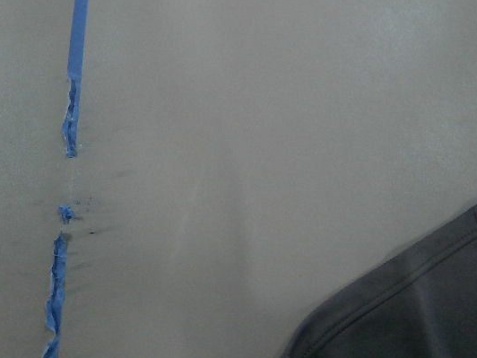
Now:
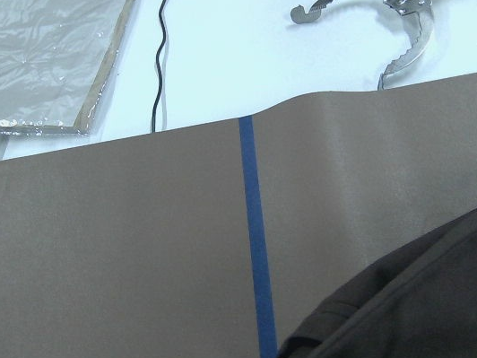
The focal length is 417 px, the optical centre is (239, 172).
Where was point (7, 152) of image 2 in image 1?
out of view
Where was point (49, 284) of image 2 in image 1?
out of view
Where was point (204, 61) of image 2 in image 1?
out of view
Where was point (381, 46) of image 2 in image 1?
out of view
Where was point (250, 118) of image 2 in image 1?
out of view
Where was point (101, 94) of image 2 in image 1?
out of view
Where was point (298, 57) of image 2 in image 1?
out of view
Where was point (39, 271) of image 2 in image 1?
out of view
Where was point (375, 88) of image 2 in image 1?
out of view
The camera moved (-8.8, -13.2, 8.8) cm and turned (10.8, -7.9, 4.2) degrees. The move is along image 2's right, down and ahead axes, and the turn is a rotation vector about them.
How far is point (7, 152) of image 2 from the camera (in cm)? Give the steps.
Match in image 1: out of view, so can't triangulate
Estimated depth ≈ 48.7 cm
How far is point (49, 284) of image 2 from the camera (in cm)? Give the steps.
Match in image 1: out of view, so can't triangulate
Estimated depth ≈ 27.5 cm
